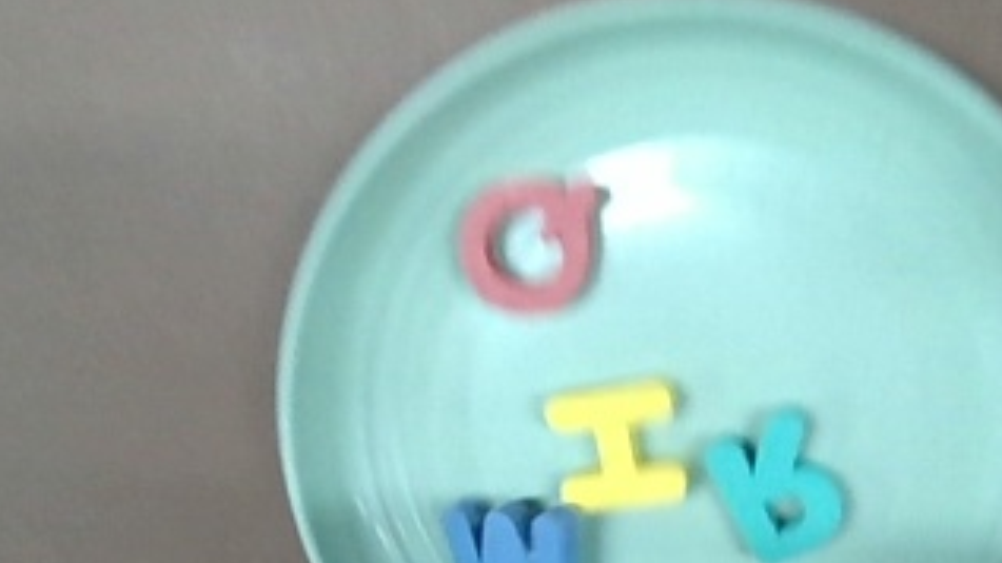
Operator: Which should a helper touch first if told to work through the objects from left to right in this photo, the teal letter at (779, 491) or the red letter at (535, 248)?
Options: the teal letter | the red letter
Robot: the red letter
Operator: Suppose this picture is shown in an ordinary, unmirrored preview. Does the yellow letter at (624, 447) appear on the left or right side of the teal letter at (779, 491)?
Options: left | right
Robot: left
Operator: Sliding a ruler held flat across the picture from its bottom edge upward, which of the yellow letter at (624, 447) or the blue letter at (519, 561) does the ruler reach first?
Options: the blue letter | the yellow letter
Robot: the blue letter
